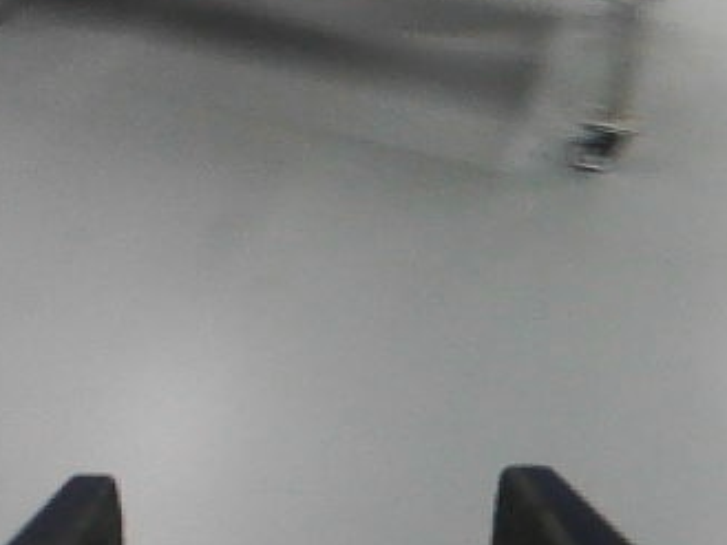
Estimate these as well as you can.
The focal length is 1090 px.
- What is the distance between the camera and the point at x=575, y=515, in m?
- 0.11 meters.
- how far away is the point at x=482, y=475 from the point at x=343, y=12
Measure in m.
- 1.48 meters.
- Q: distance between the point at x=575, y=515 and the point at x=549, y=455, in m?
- 1.46 meters.
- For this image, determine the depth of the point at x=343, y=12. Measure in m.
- 2.64 meters.
